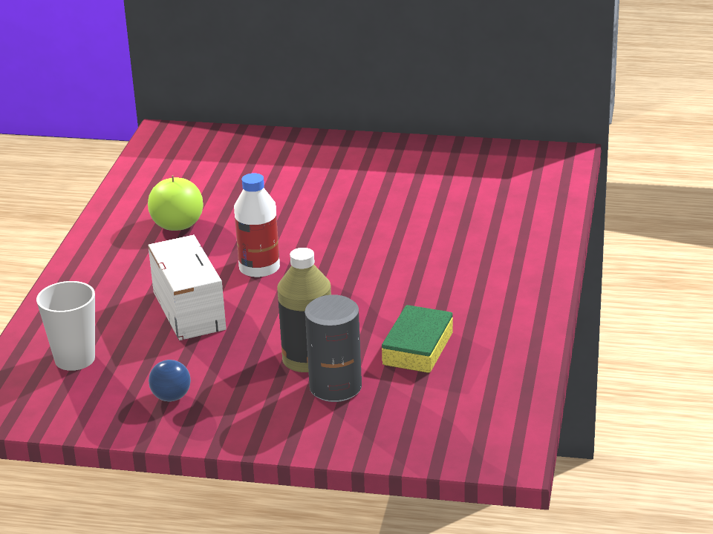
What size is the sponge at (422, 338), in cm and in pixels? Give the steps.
True size ~ 7.7 cm
Edges: (388, 333), (446, 343)
Apparent size = sqrt((446 - 388)**2 + (343 - 333)**2) = 59 px
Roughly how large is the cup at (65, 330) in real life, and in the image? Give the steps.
True size ~ 11.4 cm
Edges: (65, 281), (65, 369)
Apparent size = 369 - 281 = 88 px
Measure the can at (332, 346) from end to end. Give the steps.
True size ~ 13.4 cm
Edges: (331, 294), (335, 401)
Apparent size = sqrt((335 - 331)**2 + (401 - 294)**2) = 107 px
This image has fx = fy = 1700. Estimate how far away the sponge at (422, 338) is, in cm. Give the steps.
Depth = focal length * true size / apparent size = 1700 * 7.7 / 59 = 221.9 cm
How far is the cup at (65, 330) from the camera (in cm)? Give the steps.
Depth = focal length * true size / apparent size = 1700 * 11.4 / 88 = 220.2 cm
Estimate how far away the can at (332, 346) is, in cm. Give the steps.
Depth = focal length * true size / apparent size = 1700 * 13.4 / 107 = 212.9 cm
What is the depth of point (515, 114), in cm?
269.4
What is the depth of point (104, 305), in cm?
233.5
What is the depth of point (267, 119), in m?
2.784
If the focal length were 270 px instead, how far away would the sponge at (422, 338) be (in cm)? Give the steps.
Depth = focal length * true size / apparent size = 270 * 7.7 / 59 = 35.2 cm
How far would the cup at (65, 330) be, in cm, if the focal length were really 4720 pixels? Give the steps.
Depth = focal length * true size / apparent size = 4720 * 11.4 / 88 = 611.5 cm
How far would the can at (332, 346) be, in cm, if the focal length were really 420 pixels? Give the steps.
Depth = focal length * true size / apparent size = 420 * 13.4 / 107 = 52.6 cm
